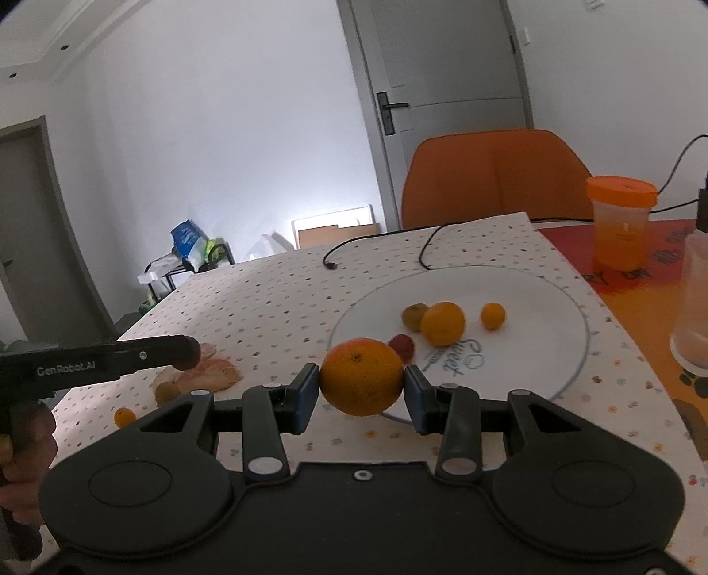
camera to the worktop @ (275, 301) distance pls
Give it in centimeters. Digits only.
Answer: 44.7
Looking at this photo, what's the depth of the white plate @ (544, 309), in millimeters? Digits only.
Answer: 259
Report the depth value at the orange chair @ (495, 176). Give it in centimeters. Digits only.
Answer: 70.8
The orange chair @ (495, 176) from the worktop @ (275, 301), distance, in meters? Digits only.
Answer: 0.582
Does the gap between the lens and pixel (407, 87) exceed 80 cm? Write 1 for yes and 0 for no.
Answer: 1
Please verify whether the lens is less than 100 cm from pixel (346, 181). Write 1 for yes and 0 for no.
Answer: 0
